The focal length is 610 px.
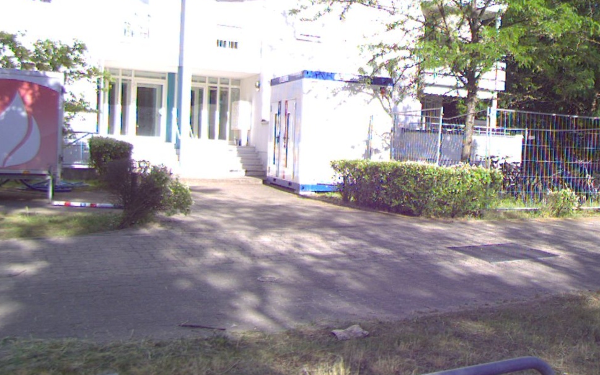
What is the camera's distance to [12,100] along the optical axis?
10311 millimetres

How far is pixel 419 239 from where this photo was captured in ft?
27.1

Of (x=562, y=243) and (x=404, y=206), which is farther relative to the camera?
(x=404, y=206)

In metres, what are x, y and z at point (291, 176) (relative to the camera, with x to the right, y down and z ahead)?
(-0.20, -0.27, 15.52)

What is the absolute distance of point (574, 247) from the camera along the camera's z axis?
8157 millimetres

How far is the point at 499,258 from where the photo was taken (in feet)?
23.8

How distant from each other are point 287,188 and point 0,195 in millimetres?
6693

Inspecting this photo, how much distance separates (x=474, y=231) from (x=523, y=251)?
1.32m

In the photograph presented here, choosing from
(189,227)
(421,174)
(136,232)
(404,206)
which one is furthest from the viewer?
(404,206)

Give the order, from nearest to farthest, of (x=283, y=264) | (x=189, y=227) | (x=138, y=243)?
(x=283, y=264)
(x=138, y=243)
(x=189, y=227)

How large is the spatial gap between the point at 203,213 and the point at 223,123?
43.8ft

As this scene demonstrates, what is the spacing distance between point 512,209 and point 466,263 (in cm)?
516

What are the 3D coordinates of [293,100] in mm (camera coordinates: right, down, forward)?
(-141, -2127, 15378)

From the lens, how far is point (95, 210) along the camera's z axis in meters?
9.41

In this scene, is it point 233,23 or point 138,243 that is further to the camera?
point 233,23

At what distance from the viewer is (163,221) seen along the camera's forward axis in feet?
28.3

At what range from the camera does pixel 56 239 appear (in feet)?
23.6

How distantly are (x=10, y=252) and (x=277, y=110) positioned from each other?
34.6 feet

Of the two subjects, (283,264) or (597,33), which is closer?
(283,264)

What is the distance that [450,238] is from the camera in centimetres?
831

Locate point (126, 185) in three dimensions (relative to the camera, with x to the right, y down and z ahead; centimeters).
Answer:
(-232, -3, 849)

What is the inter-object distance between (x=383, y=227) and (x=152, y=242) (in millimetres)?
3390

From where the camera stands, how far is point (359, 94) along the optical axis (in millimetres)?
15381
